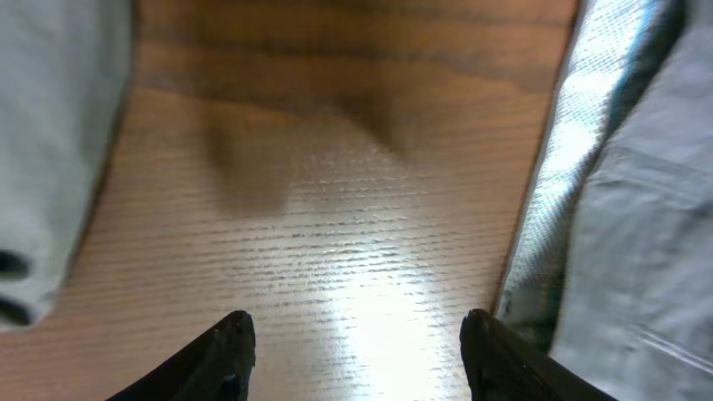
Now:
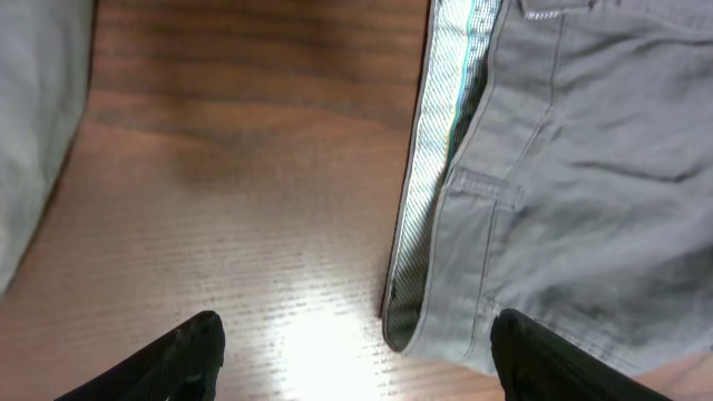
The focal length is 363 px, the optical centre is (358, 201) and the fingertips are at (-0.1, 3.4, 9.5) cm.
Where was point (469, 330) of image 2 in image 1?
[612, 366]
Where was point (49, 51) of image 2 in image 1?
out of view
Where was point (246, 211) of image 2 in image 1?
[330, 200]
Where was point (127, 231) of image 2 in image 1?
[190, 222]
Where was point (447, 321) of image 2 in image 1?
[587, 355]
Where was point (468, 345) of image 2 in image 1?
[610, 386]
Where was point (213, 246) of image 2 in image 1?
[289, 243]
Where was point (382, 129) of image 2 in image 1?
[514, 93]
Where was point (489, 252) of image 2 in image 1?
[648, 264]
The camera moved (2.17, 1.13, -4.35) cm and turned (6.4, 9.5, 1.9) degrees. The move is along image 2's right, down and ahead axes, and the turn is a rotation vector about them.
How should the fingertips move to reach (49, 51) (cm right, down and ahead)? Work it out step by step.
Same point in image 1: out of view, so can't triangulate
Depth ≈ 13.2 cm
Right of the camera ≈ -11.4 cm
Down from the camera ≈ -5.5 cm
From the fingertips = (right, down, depth) - fingertips = (-11.4, -5.5, 13.2) - (-0.1, 3.4, 9.5) = (-11.3, -8.9, 3.7) cm
Between the fingers? no
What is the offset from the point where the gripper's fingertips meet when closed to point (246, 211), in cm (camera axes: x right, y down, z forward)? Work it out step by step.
Same point in image 1: (330, 200)
Lens distortion: small
With the camera's turn undone = (330, 200) rotated by (-6.4, -9.5, -1.9) degrees = (268, 243)
Disparity in y = 243 - 211 = 32 px
Pixels from centre = 243 - 201 = 42 px
Depth = (focal length · move down - pixels from centre · move ahead) / disparity = (363 · 1.13 - 42 · (-4.35)) / 32 = (410.19 - (-182.7)) / 32 = 592.89 / 32 = 18.5 cm
Right of the camera = (x - centre x) · depth / focal length = (246 - 358) · 18.5 / 363 = -5.7 cm
Down from the camera = (y - centre y) · depth / focal length = (211 - 201) · 18.5 / 363 = 0.5 cm
From the fingertips = (right, down, depth) - fingertips = (-5.7, 0.5, 18.5) - (-0.1, 3.4, 9.5) = (-5.6, -2.9, 9.0) cm
Between the fingers? no
